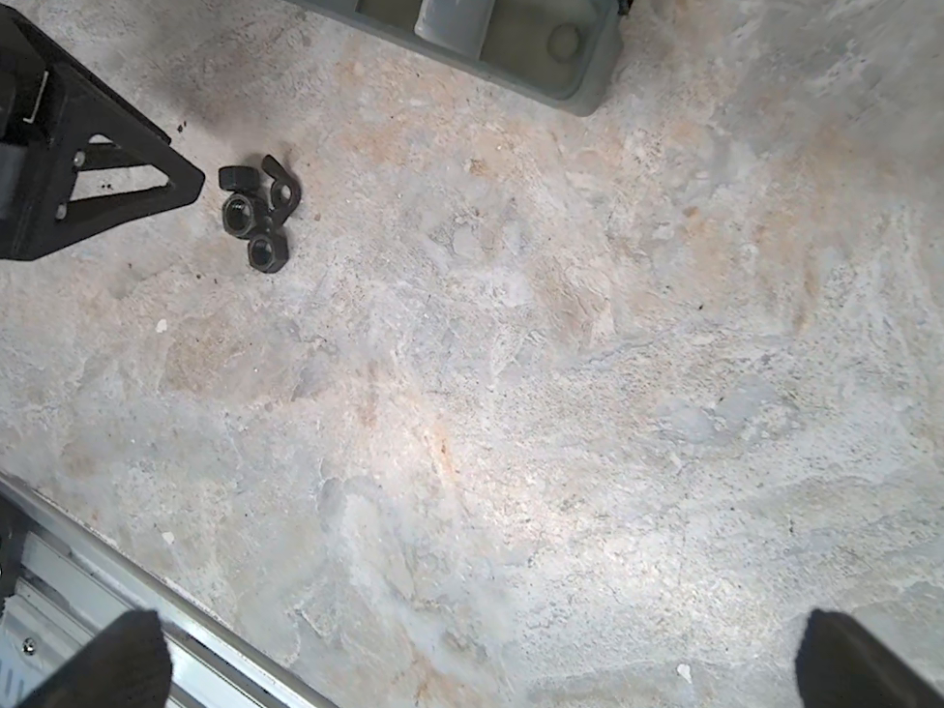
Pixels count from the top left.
fingertips to the organizer box seen at x=596, y=74 (centimetres; positive means right and down and forward): +4.6, -4.2, +18.2
